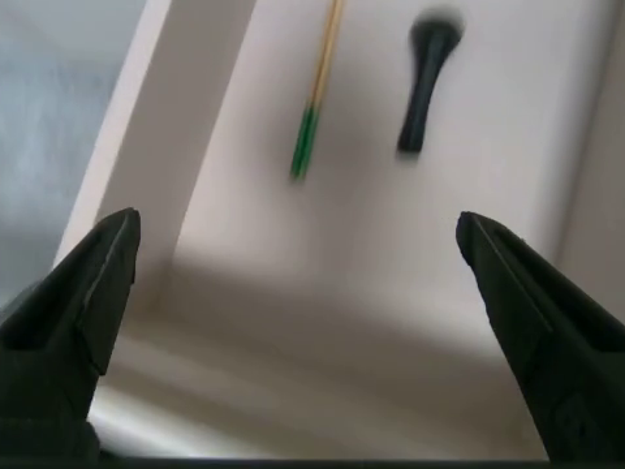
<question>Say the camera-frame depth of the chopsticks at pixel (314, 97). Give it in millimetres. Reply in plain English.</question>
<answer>In camera coordinates, the chopsticks at pixel (314, 97) have a depth of 414 mm.</answer>
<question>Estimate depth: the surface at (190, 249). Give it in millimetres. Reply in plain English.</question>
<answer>Seen from the camera, the surface at (190, 249) lies at a depth of 402 mm.</answer>
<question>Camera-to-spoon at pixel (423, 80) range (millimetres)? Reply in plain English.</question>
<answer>The spoon at pixel (423, 80) appears at a camera distance of 403 mm.</answer>
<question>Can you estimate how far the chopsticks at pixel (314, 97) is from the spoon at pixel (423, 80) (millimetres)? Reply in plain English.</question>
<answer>In the real scene, the spoon at pixel (423, 80) and the chopsticks at pixel (314, 97) are separated by 101 mm, point to point.</answer>
